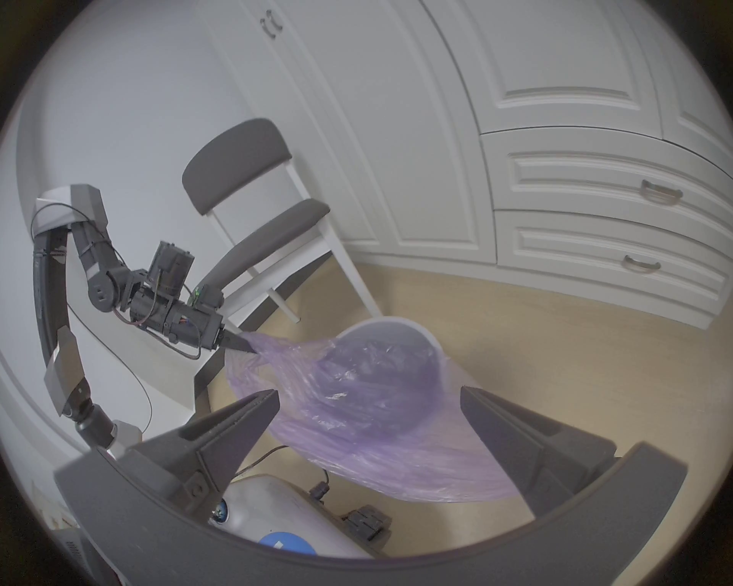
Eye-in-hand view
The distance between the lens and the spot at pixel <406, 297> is 0.719 m.
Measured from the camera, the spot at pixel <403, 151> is 0.451 m away.
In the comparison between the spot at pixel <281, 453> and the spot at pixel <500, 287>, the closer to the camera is the spot at pixel <281, 453>.
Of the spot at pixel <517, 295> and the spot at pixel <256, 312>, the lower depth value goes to the spot at pixel <517, 295>.
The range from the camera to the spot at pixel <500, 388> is 0.371 m.
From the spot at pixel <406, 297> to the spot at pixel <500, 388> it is 0.431 m.
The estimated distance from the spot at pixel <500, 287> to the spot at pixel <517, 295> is 0.063 m.
